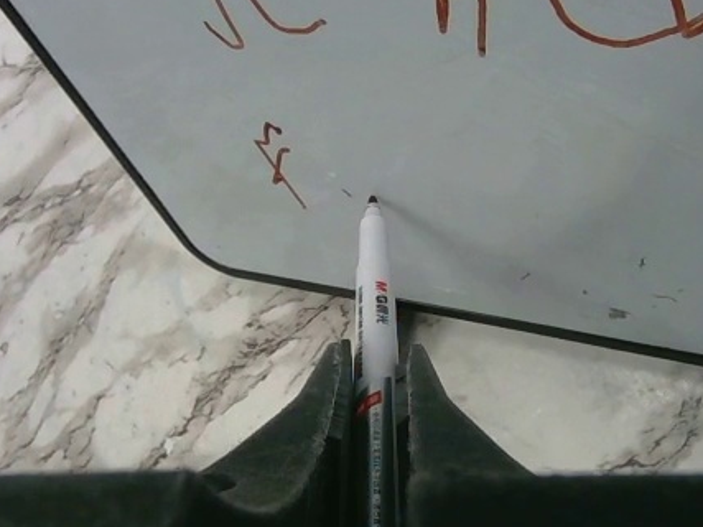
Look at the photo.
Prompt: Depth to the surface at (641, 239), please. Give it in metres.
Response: roughly 0.159 m

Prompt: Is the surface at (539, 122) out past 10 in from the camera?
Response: nope

